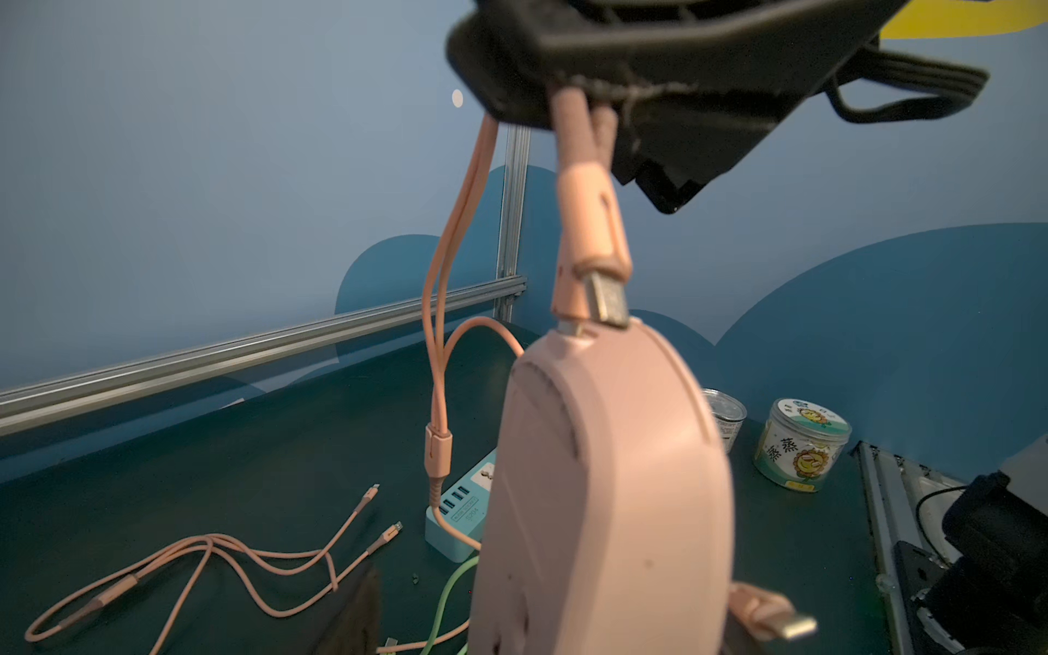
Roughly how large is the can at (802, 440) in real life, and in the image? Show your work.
Physical span ≈ 10.7 cm
Edges: (786, 487), (816, 404)
Span in pixels = √((816 − 786)² + (487 − 404)²) = 88 px
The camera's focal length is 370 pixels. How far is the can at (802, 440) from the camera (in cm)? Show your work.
Distance from the camera = focal length × physical span / span in pixels = 370 × 10.7 / 88 = 45.0 cm
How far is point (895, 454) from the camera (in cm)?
54.9
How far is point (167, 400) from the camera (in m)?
0.436
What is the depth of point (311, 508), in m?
0.352
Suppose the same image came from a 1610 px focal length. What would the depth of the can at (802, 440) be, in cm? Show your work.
Distance from the camera = focal length × physical span / span in pixels = 1610 × 10.7 / 88 = 195.8 cm
